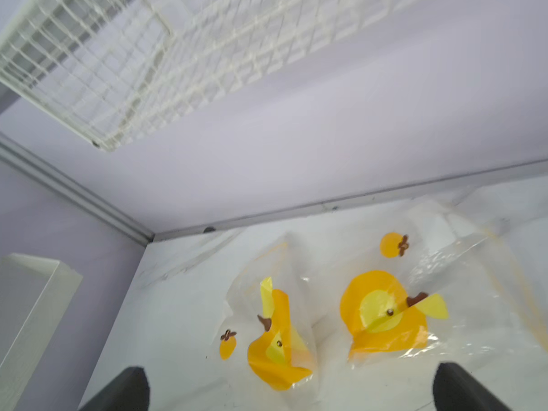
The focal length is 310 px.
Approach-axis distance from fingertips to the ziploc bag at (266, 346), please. About 20.3 cm, forward only.
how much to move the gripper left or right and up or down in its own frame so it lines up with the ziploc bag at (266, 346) It's 2.6 cm to the left and 22.5 cm down.
